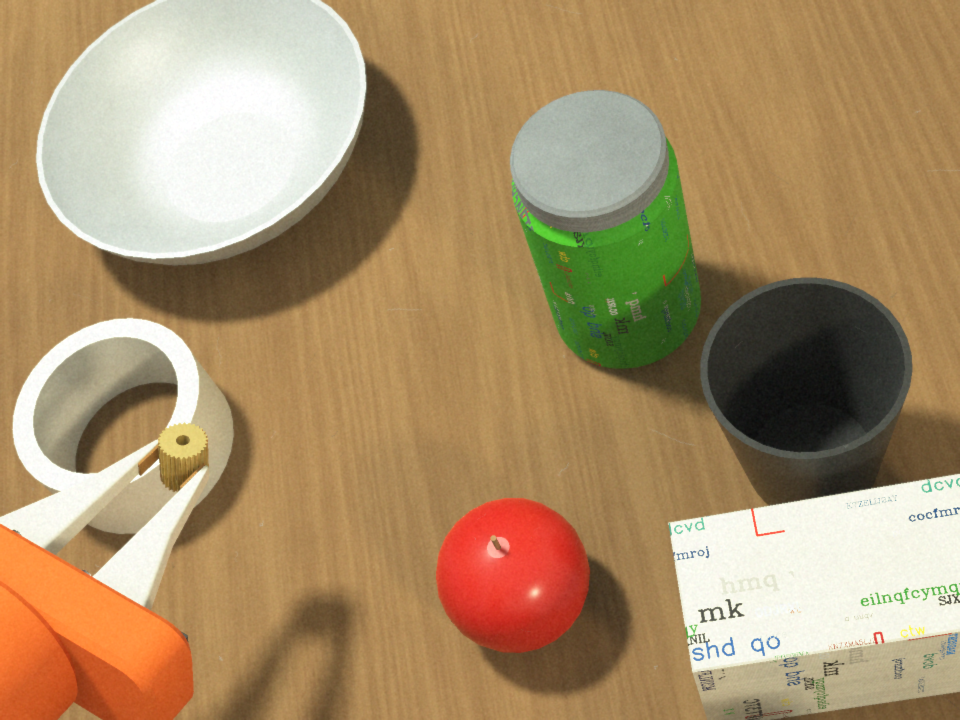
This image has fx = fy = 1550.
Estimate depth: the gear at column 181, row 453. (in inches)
In camera coordinates, the gear at column 181, row 453 has a depth of 25.4in.
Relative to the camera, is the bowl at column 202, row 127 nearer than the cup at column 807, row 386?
no
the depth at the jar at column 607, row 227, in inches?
The jar at column 607, row 227 appears at a camera distance of 25.8in.
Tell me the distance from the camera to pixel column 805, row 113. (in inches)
Pixel column 805, row 113 is at a depth of 31.9in.
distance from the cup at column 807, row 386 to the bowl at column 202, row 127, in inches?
Going straight from the cup at column 807, row 386 to the bowl at column 202, row 127 covers 15.3in.
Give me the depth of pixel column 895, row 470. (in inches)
The picture puts pixel column 895, row 470 at a depth of 27.7in.
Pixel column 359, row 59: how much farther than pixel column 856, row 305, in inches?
The additional distance from the camera to pixel column 359, row 59, beyond pixel column 856, row 305, is 6.8in.
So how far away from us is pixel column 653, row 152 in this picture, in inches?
Pixel column 653, row 152 sits 25.8in from the camera.
